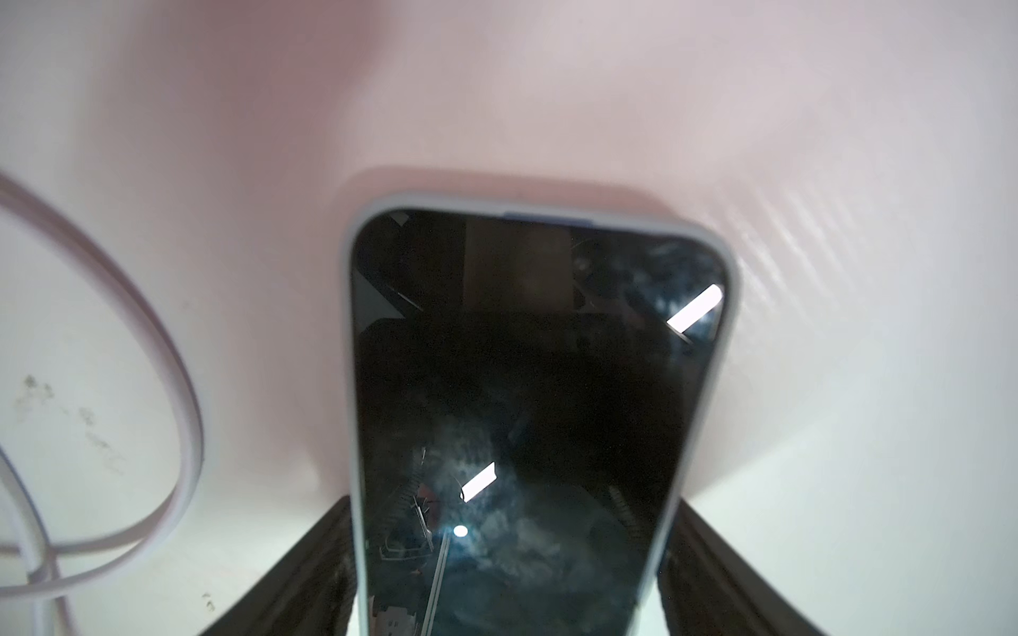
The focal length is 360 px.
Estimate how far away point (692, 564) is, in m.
0.074
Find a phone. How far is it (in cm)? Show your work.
Position in the image: (542, 365)
Edge pixels: (353, 415), (696, 415)
Size in pixels = 696 - 353 = 343 px
Physical size ~ 7.0 cm
Distance = focal length * physical size / size in pixels = 360 * 7.0 / 343 = 7.3 cm
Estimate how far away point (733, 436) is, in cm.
8.7
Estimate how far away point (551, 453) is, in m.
0.076
